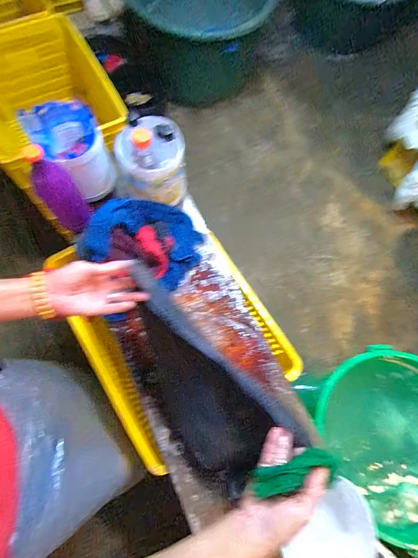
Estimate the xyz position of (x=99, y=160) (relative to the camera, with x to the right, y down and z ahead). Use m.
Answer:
(-0.248, -0.268, 0.658)

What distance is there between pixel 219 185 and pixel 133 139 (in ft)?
3.170

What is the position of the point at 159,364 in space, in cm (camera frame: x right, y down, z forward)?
(-11.4, 19.9, 66.6)

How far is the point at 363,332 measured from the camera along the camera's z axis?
4.496 ft

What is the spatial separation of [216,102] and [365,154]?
101.2 cm

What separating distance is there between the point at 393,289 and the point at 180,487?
4.482 ft

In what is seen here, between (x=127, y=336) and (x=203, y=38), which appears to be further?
(x=203, y=38)

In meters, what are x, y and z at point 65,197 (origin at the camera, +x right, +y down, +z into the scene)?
(-0.382, -0.217, 0.776)

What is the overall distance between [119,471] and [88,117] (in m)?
0.802

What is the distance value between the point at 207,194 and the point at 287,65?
3.941 feet

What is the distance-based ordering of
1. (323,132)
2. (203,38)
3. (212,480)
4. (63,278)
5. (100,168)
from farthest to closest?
(323,132) > (203,38) > (100,168) > (212,480) > (63,278)

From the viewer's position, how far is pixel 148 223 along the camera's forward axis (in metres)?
0.718

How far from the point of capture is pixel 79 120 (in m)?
0.665

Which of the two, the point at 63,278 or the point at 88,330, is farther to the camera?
the point at 88,330

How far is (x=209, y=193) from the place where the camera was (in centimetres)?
154.5

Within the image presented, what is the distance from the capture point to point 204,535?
34.8 centimetres

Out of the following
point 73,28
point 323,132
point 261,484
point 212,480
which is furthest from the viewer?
point 323,132

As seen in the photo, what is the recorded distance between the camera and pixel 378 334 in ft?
4.453

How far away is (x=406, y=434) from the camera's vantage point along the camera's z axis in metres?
0.835

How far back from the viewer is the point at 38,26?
1.068m

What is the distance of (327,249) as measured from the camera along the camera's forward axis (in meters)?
1.474

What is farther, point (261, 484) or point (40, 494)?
point (40, 494)

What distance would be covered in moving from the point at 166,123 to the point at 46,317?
1.638 ft
